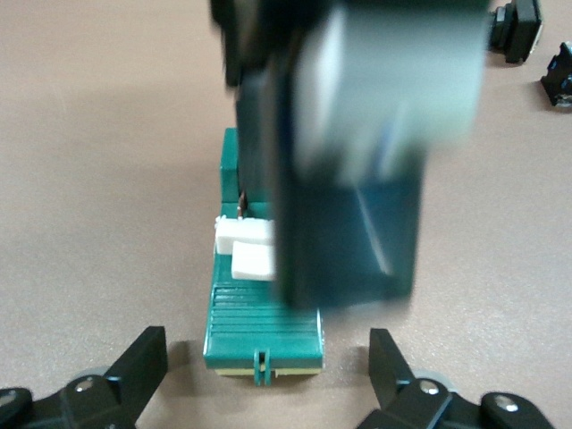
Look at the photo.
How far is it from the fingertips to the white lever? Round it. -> 6 centimeters
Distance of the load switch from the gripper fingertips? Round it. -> 4 centimeters
